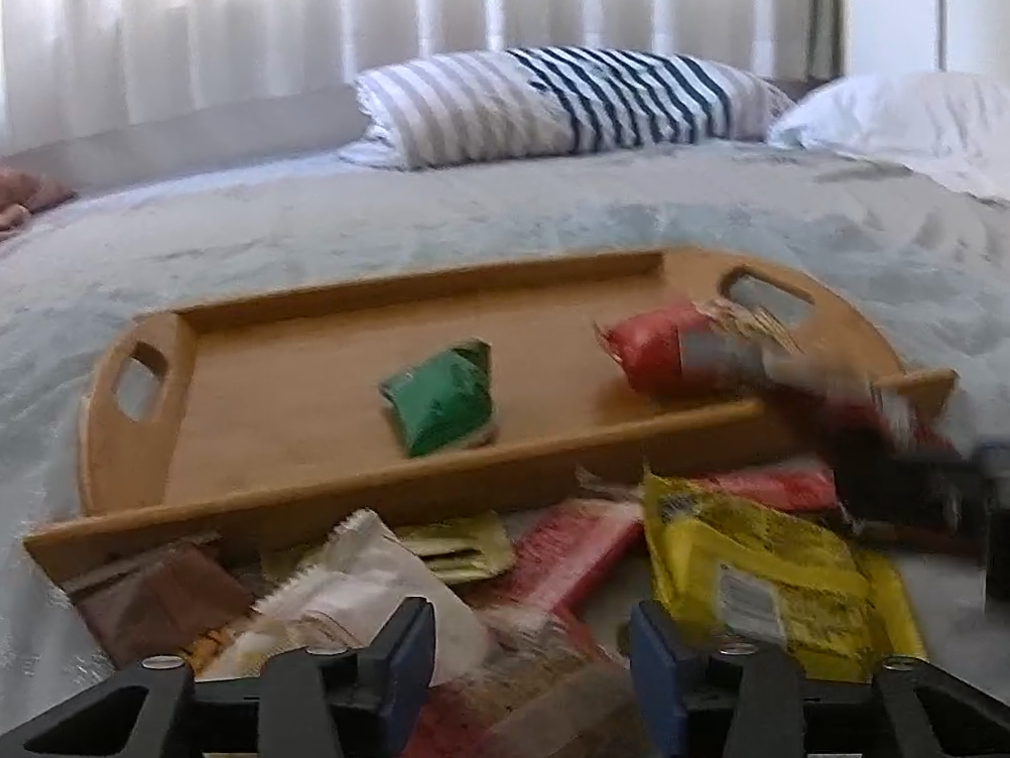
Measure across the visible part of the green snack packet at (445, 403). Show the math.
Actual size ~ 4.2 cm
Endpoints: (393, 424), (490, 385)
Size in the image = sqrt((490 - 393)**2 + (424 - 385)**2) = 105 px
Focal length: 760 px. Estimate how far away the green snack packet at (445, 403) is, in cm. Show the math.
Depth = focal length * actual size / size in the image = 760 * 4.2 / 105 = 30.4 cm
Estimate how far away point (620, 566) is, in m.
0.223
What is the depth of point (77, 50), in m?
1.325
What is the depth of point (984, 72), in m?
1.232
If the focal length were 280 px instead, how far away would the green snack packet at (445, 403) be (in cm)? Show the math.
Depth = focal length * actual size / size in the image = 280 * 4.2 / 105 = 11.2 cm
